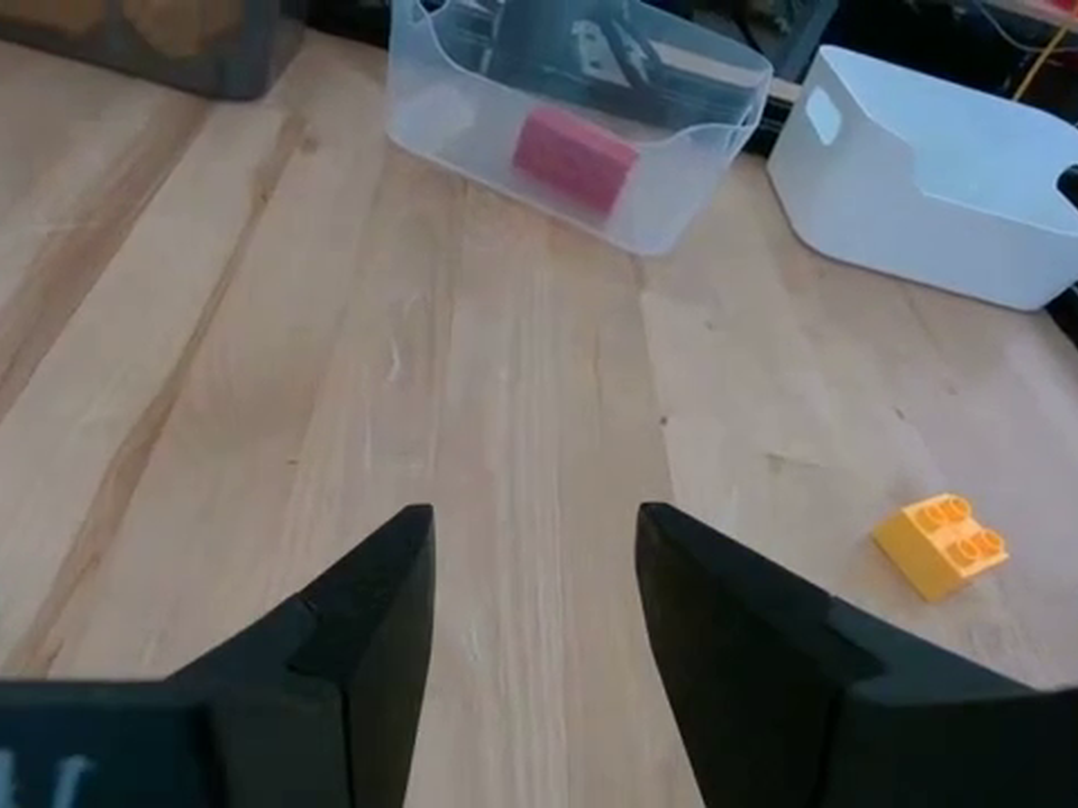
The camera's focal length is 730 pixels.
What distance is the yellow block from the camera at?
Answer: 25.7cm
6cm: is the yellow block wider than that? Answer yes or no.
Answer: no
